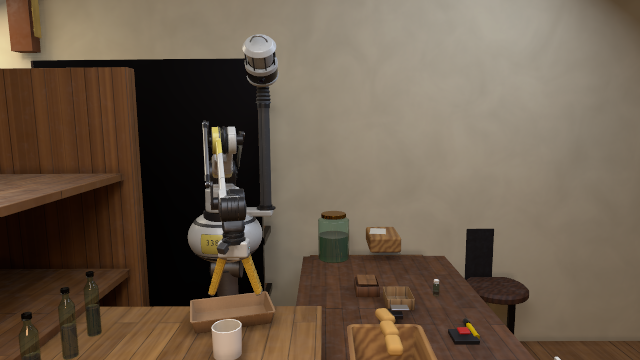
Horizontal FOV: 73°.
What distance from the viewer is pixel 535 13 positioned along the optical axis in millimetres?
3025

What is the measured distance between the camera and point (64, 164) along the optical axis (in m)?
1.972

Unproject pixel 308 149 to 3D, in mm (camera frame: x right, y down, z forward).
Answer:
(-84, -223, 3172)

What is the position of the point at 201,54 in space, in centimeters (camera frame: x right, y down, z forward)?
(-84.2, -89.1, 308.5)

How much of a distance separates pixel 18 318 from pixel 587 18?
144.15 inches

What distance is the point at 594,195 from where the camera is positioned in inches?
125.97

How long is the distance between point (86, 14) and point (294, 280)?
242.6 cm

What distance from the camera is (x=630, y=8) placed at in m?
3.015

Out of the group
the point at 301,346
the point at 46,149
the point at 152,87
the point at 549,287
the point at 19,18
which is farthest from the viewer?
the point at 549,287

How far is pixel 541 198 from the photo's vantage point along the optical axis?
10.520ft

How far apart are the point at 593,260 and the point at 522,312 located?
0.654 meters

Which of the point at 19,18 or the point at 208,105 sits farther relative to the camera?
the point at 19,18

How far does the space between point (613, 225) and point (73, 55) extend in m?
4.127

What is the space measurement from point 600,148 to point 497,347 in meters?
2.154

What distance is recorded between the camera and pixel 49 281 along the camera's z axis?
1.883 meters

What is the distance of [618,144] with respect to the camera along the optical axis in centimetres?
314.6

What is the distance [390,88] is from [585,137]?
1.458 metres

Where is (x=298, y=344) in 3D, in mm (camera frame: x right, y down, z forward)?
(-69, 530, 1399)

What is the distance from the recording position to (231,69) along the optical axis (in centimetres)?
274.6

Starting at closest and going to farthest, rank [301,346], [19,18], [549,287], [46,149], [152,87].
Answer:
[301,346] → [46,149] → [152,87] → [19,18] → [549,287]

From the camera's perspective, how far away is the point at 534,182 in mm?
3190

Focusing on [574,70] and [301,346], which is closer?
[301,346]

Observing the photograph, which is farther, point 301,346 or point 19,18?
point 19,18
